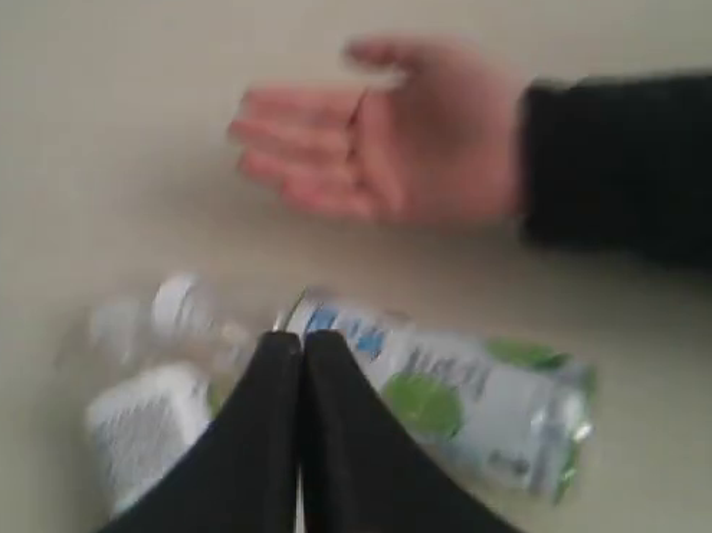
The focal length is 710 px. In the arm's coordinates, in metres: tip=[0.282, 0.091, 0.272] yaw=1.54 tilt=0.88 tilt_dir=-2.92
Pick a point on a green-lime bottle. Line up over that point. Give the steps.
Green-lime bottle: at (459, 394)
Spot straight below the gripper: (453, 505)
Error right in the image ~ 0.012 m
Error up in the image ~ 0.043 m
Image right, in the arm's axes = (cos(yaw), sin(yaw)) = (cos(1.54), sin(1.54)) = (0.031, 1.000)
Image up, in the arm's axes = (-sin(yaw), cos(yaw)) = (-1.000, 0.031)
Move = error right * image right + error up * image up = 0.012 * (0.031, 1.000) + 0.043 * (-1.000, 0.031) = (-0.043, 0.013) m
Target = tip + move = (0.282, 0.091) + (-0.043, 0.013) = (0.239, 0.104) m
Distance to move = sqrt((-0.043)**2 + 0.013**2) = 0.045 m
Lined up to begin with (within 0.02 m)? 0.045 >= 0.02, so no
